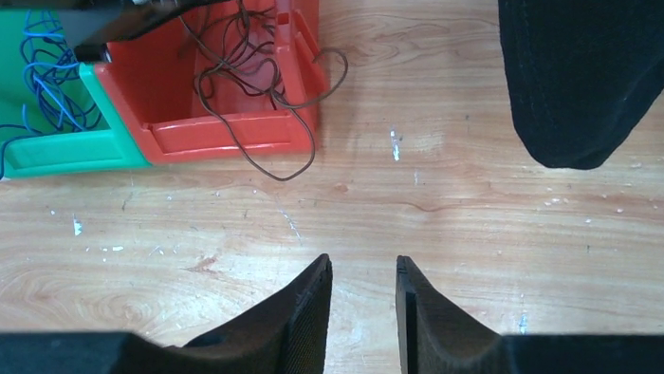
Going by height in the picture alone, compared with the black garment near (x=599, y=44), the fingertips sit lower.
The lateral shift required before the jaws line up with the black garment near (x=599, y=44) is 6.1 centimeters to the right.
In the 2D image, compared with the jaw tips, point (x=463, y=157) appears higher.
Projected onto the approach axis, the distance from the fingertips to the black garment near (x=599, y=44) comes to 1.8 centimeters.
